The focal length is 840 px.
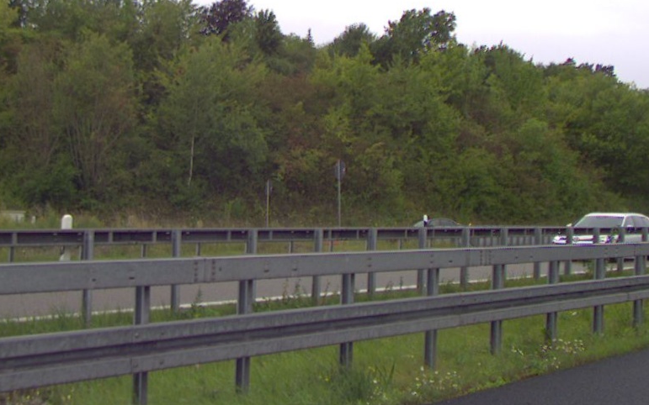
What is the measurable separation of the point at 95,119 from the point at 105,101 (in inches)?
43.5

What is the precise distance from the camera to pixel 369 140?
53.2 m

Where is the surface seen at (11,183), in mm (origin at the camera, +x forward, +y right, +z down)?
(42456, -16617, -980)

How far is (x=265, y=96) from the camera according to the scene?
175 ft

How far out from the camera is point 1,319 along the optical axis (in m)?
8.31

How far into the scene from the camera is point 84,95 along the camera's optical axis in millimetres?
43185

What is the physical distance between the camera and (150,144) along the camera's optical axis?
47252 millimetres

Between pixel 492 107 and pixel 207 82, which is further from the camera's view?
pixel 492 107

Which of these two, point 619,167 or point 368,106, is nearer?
point 368,106

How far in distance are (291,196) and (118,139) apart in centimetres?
1088

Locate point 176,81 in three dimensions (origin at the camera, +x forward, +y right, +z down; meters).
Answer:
(45.88, -8.23, -6.47)

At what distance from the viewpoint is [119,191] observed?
44938 millimetres

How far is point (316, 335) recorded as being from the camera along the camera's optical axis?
6718 millimetres

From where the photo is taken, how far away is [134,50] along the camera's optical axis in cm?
5392

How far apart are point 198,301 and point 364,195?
43324mm

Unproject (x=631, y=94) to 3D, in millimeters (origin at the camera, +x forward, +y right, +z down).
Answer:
(74530, 24706, -8511)

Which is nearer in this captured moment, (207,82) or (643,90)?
(207,82)

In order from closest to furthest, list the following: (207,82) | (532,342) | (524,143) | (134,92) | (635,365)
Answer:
(635,365), (532,342), (207,82), (134,92), (524,143)

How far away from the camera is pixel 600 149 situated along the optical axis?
7500 centimetres

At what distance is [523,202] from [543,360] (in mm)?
53604

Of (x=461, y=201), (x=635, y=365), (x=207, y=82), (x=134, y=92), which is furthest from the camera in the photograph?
(x=461, y=201)

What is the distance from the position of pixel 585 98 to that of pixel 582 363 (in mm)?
75119

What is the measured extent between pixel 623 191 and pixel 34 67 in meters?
46.6
